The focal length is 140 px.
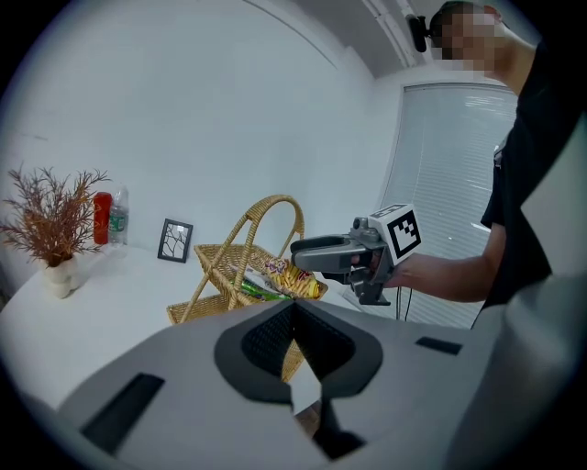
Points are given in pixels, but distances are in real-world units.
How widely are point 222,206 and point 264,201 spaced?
0.43m

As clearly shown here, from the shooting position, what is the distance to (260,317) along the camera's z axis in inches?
2.93

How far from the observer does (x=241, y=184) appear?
0.52m

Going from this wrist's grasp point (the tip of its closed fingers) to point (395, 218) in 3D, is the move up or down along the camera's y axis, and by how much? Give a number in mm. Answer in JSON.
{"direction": "up", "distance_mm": 71}

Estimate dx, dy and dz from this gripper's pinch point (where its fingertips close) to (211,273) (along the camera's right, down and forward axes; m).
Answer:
(-0.118, 0.002, 0.057)

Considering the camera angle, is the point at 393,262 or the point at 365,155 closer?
the point at 393,262

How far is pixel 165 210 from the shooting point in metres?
0.41

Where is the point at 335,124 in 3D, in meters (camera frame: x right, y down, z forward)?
(0.228, -0.575, 0.614)

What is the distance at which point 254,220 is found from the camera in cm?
15.4

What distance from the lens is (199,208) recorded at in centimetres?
48.0

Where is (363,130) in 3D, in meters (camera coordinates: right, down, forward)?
(0.429, -0.611, 0.672)

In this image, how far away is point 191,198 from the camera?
17.89 inches

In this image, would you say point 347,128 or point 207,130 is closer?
point 207,130

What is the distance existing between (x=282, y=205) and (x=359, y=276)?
47.9 centimetres

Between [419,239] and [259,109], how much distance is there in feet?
2.29

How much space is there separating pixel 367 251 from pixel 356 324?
0.439 feet

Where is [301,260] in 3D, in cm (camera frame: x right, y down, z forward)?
(1.2, 3.9, 18.7)

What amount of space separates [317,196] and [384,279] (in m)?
0.54

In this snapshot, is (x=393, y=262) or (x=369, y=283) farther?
(x=369, y=283)

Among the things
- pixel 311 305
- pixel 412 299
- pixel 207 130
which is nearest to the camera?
pixel 311 305

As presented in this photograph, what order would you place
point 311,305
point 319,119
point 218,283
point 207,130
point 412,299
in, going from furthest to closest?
point 319,119, point 412,299, point 207,130, point 218,283, point 311,305

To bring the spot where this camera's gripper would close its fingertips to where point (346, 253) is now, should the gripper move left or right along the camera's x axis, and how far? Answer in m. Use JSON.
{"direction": "right", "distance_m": 0.065}

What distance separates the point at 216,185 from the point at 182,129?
260mm

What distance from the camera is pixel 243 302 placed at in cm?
13.5

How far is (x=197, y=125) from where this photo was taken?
381 millimetres

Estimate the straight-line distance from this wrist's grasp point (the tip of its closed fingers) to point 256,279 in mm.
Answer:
98

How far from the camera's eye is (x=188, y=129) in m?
0.37
